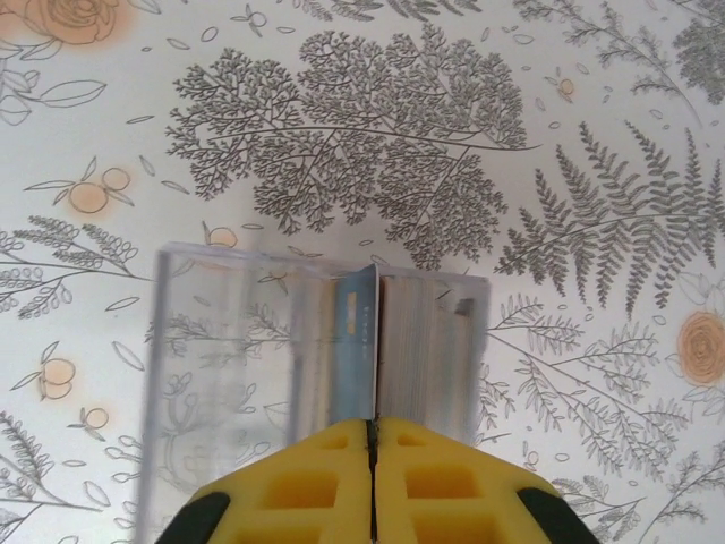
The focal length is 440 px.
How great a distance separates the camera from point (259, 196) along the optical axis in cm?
17.1

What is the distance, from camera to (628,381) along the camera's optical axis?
22.3cm

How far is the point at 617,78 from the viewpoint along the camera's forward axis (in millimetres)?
228

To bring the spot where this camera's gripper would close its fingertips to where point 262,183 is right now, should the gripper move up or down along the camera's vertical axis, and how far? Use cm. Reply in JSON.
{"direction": "up", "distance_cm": 7.0}

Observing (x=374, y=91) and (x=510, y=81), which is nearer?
(x=374, y=91)

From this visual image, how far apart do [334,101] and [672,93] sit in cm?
19.1

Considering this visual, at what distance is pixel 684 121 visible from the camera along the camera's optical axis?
0.24m

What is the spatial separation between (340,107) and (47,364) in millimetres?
143

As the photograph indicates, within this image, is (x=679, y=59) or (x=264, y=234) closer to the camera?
(x=264, y=234)

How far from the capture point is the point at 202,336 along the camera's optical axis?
0.534 ft

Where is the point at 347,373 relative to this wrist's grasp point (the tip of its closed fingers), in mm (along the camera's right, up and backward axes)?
(-8, -2, -69)

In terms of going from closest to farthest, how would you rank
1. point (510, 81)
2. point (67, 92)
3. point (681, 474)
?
point (67, 92) < point (510, 81) < point (681, 474)

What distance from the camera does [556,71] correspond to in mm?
216

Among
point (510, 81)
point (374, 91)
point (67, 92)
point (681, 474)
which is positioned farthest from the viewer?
point (681, 474)

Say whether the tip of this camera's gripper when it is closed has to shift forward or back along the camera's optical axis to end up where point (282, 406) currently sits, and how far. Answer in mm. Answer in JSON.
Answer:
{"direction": "forward", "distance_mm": 78}

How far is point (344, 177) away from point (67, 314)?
0.11m

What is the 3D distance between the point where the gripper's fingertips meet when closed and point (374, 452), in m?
0.02

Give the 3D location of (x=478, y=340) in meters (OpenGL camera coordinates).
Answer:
(0.050, -0.031, -0.198)

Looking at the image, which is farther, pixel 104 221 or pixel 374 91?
pixel 374 91

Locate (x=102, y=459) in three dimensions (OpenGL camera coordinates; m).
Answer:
(-0.091, -0.065, -0.152)

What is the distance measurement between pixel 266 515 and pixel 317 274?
0.12 m

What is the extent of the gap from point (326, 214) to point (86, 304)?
92 millimetres

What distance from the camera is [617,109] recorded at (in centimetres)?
22.7

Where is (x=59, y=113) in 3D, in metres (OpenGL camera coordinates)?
(-0.106, 0.054, -0.151)

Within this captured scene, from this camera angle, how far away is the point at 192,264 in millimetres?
163

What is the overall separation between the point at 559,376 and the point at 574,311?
0.107ft

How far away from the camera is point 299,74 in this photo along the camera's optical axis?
0.18m
